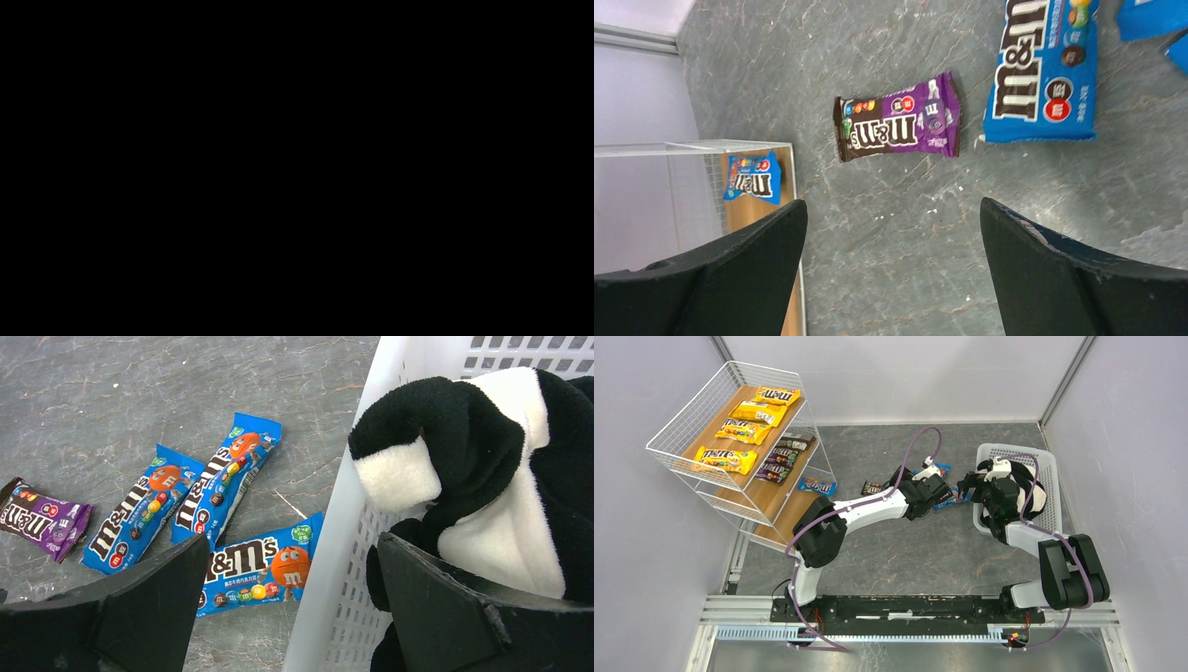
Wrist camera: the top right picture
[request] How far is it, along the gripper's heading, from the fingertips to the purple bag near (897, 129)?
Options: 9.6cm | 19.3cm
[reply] 9.6cm
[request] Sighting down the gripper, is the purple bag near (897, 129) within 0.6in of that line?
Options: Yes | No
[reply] No
